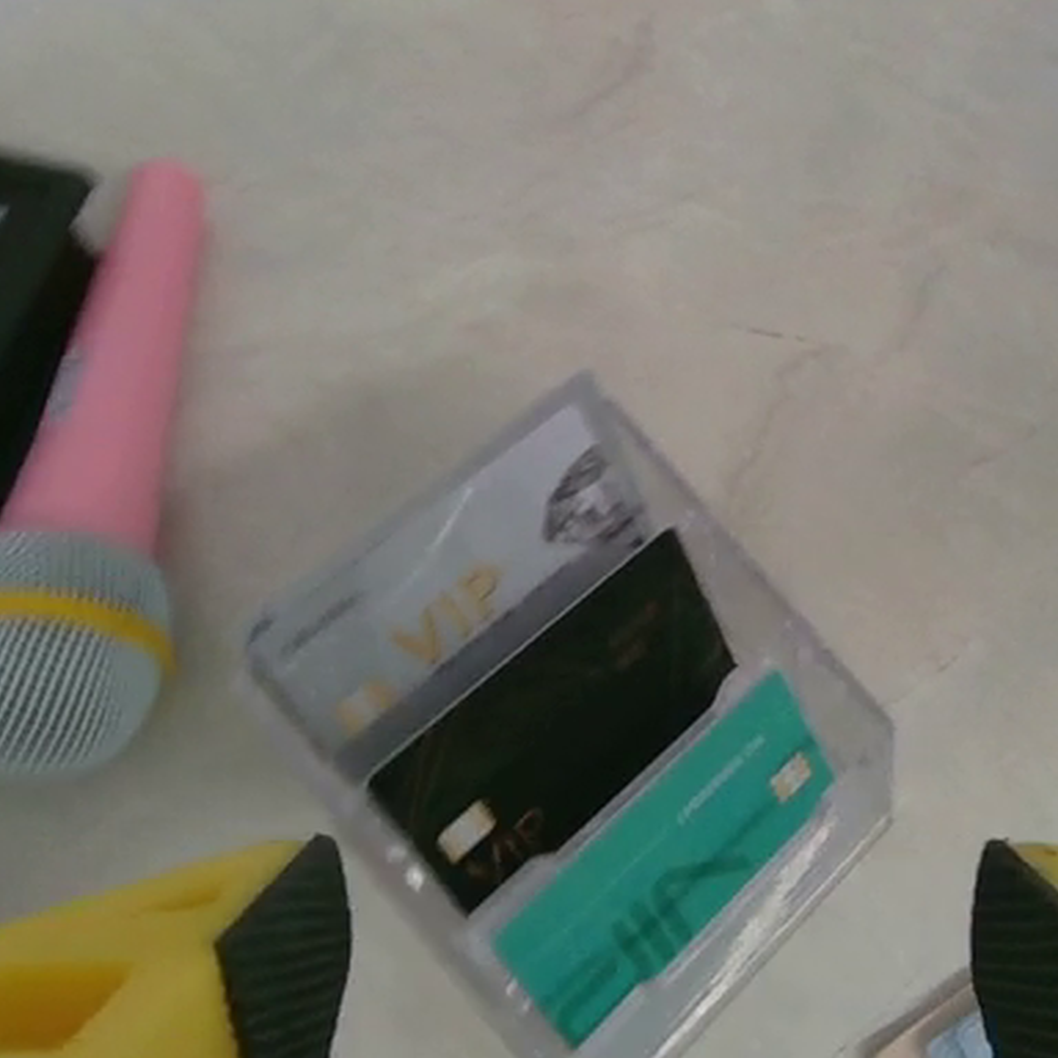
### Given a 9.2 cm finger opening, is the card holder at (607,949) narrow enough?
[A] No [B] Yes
A

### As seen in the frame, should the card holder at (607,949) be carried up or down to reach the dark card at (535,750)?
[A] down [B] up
B

